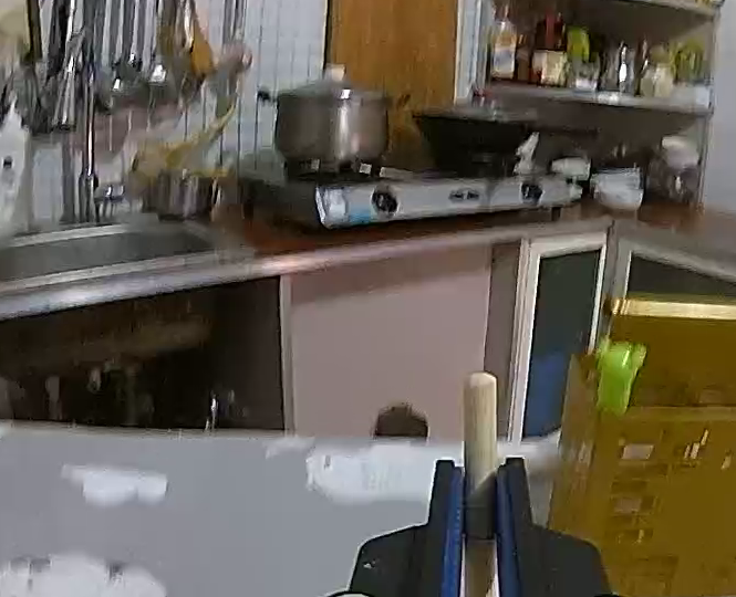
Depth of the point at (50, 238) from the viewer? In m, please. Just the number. 1.259
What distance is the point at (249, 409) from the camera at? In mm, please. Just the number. 1350
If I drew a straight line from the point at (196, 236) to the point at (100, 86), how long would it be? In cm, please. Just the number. 40.7
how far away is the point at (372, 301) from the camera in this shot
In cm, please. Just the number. 132.3
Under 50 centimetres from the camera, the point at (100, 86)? Nope
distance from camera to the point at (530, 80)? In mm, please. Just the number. 1955
